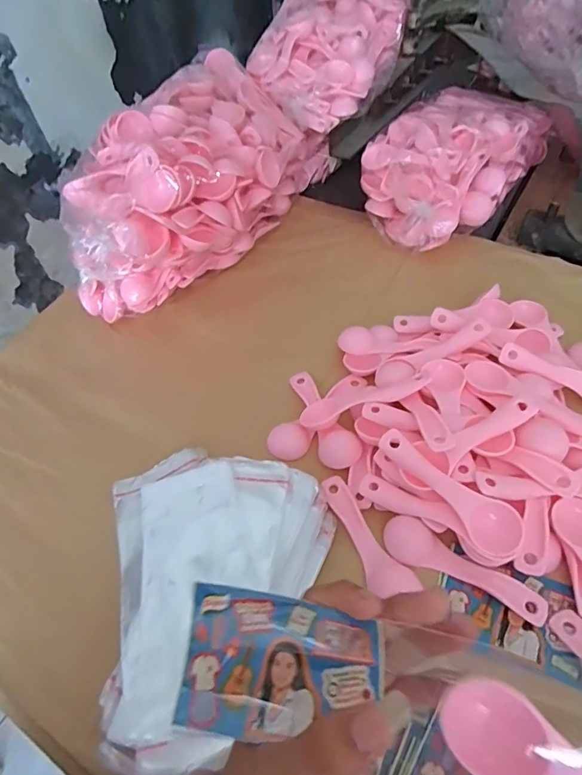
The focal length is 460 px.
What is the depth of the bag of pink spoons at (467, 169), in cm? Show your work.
Edges: (388, 239), (535, 106)
Real span across the view ≈ 24.8 cm
Span in pixels = √((535 - 388)² + (239 - 106)²) = 198 px
Distance from the camera = focal length × real span / span in pixels = 460 × 24.8 / 198 = 57.6 cm
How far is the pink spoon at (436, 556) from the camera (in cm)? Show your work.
Edges: (385, 526), (544, 624)
Real span across the view ≈ 13.1 cm
Span in pixels = √((544 - 385)² + (624 - 526)²) = 187 px
Distance from the camera = focal length × real span / span in pixels = 460 × 13.1 / 187 = 32.2 cm
